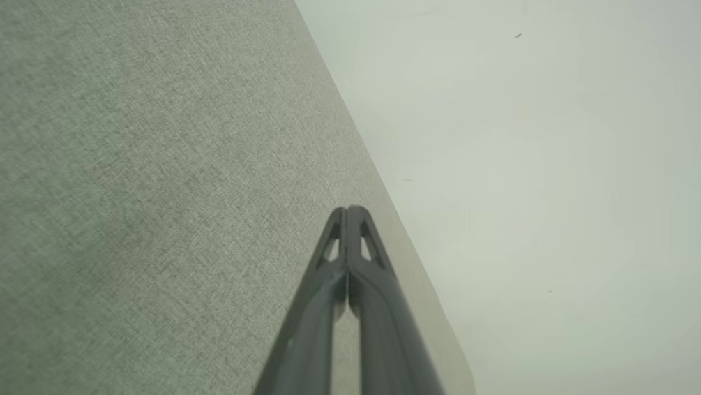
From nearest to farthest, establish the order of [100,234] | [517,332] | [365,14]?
[100,234]
[365,14]
[517,332]

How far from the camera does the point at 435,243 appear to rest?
2.446 feet

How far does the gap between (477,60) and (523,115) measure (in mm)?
131

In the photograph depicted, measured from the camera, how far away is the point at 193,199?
0.182 meters

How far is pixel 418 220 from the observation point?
726mm

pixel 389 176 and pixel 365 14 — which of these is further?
pixel 389 176

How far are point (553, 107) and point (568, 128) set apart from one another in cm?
5.1

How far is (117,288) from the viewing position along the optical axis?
14.2 cm

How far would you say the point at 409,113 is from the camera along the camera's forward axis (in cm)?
62.9

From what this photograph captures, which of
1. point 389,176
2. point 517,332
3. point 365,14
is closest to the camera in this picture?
point 365,14

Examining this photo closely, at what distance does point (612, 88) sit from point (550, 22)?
0.510 ft

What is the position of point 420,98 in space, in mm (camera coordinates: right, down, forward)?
(125, -178, 615)

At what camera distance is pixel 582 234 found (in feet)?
2.269

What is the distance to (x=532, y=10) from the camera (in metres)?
0.536

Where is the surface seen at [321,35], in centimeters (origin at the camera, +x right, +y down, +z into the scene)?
(-5.0, -27.6, 58.1)

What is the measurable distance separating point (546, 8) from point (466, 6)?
4.84 inches

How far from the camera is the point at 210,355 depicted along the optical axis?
168mm

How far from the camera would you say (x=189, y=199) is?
180 millimetres

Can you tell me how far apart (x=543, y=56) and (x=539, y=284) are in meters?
0.482

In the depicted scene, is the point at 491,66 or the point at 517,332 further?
the point at 517,332

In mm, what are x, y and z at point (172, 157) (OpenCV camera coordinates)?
(-94, -21, 175)

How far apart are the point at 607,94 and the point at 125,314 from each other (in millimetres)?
725

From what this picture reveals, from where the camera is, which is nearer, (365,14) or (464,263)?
(365,14)
